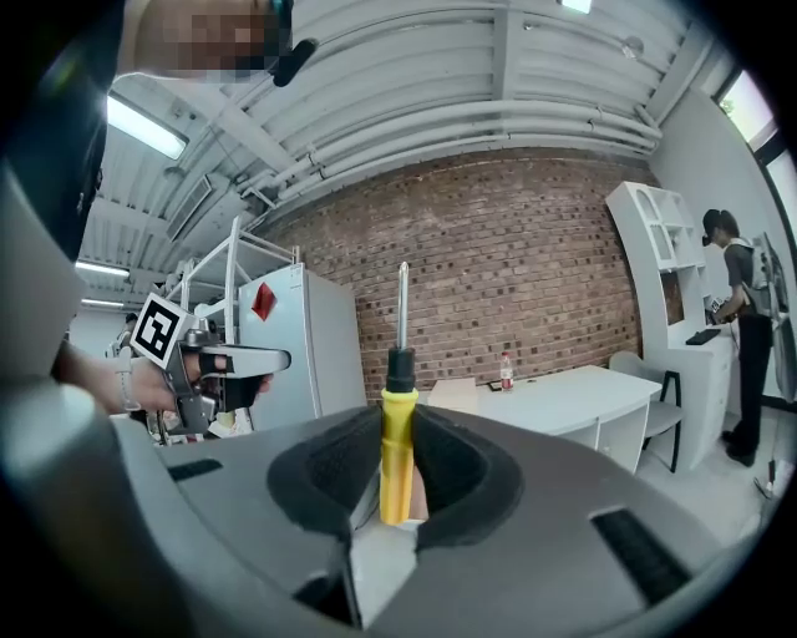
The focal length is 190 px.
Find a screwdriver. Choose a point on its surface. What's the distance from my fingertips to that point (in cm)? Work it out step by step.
Where the fingertips would meet: at (382, 405), depth ≈ 10.7 cm
Screwdriver: at (400, 398), depth ≈ 10.5 cm
Forward = object depth − fingertip depth = 10.5 − 10.7 = -0.2 cm
Right of the fingertips ≈ 1.1 cm
Down from the fingertips ≈ -0.6 cm
Distance = √(forward² + right² + down²) = √((-0.2)² + 1.1² + (-0.6)²) = 1.3 cm
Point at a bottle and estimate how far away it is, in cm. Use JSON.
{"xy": [507, 378], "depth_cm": 91.9}
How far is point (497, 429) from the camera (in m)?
0.076
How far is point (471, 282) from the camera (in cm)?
123.6
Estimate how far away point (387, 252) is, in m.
1.412
